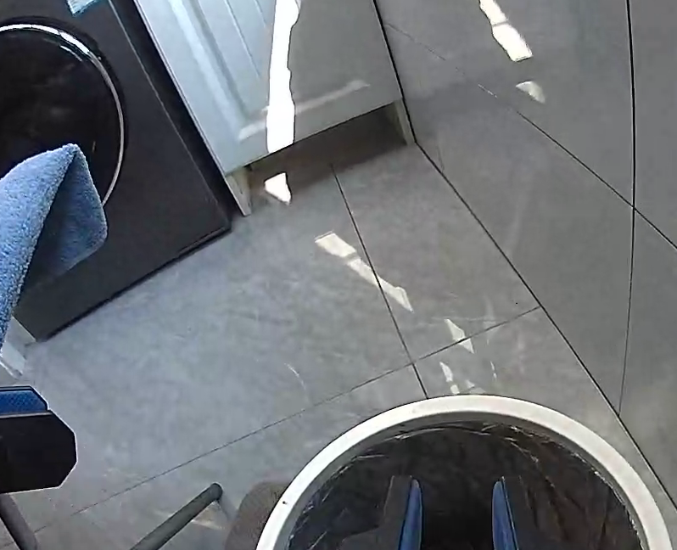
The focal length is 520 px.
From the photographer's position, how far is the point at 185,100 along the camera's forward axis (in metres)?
0.964

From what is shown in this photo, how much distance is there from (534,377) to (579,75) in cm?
40.0

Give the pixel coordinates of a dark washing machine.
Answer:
[24,135]

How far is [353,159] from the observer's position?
3.824 feet

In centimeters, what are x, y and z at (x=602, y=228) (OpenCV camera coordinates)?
(22.0, -4.5, 40.3)

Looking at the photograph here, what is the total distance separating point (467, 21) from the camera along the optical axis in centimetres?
51.3

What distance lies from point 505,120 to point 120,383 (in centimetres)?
79.0

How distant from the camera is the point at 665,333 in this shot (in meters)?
0.352

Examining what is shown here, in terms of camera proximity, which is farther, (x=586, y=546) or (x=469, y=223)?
(x=469, y=223)

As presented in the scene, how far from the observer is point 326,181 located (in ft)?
3.743

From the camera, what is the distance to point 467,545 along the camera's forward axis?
1.266 feet

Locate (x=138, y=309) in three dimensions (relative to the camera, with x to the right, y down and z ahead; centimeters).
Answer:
(-42.9, 5.8, 106.0)

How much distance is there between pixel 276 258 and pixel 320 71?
377 millimetres

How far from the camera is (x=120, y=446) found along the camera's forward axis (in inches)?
31.73

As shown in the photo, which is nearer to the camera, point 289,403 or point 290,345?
point 289,403

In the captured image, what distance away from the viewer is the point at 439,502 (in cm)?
36.9

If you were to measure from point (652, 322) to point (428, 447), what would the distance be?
214 millimetres

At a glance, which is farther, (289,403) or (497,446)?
(289,403)
